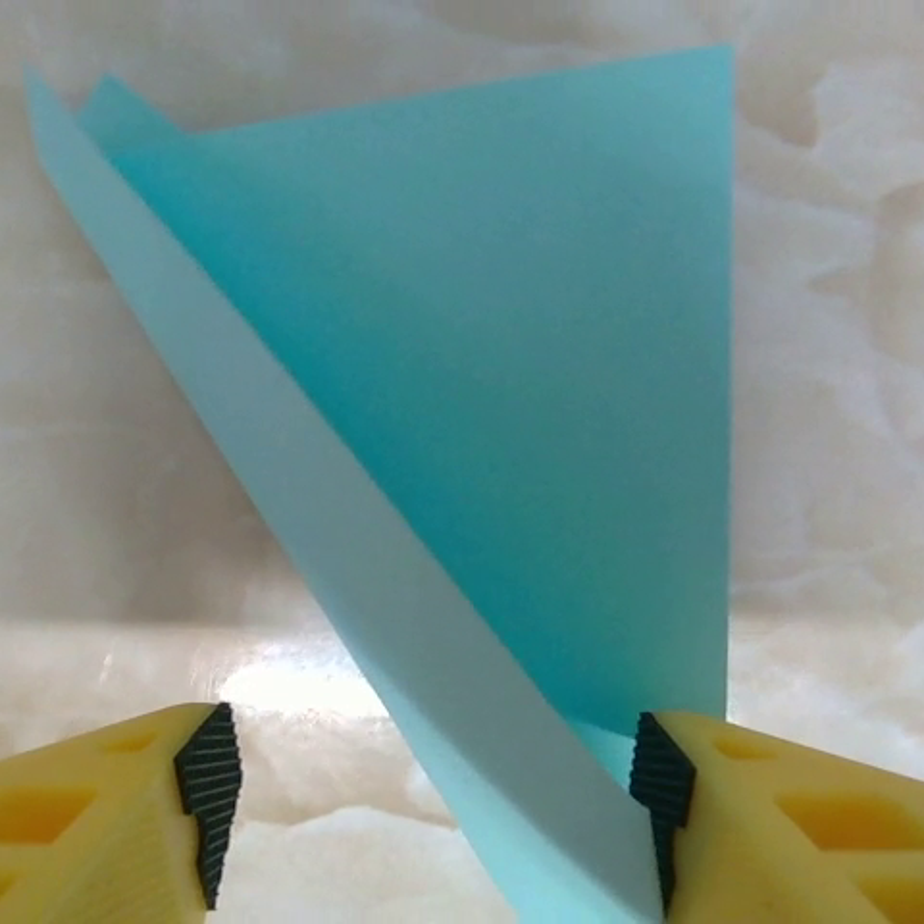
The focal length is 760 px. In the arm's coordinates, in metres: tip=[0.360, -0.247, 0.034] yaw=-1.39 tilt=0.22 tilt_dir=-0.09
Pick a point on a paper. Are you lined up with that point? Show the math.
Paper: at (436, 312)
Spot straight below the gripper: (432, 708)
Offset right in the image ≈ 0.001 m
Offset up in the image ≈ 0.052 m
Image right, in the arm's axes = (cos(yaw), sin(yaw)) = (cos(-1.39), sin(-1.39)) = (0.180, -0.984)
Image up, in the arm's axes = (-sin(yaw), cos(yaw)) = (0.984, 0.180)
Move = offset right × image right + offset up × image up = 0.001 × (0.180, -0.984) + 0.052 × (0.984, 0.180) = (0.051, 0.008) m
Goal = tip + move = (0.360, -0.247) + (0.051, 0.008) = (0.411, -0.239) m
Distance to move = √(0.051² + 0.008²) = 0.052 m
Lined up (within 0.02 m)? 0.052 ≥ 0.02, so no
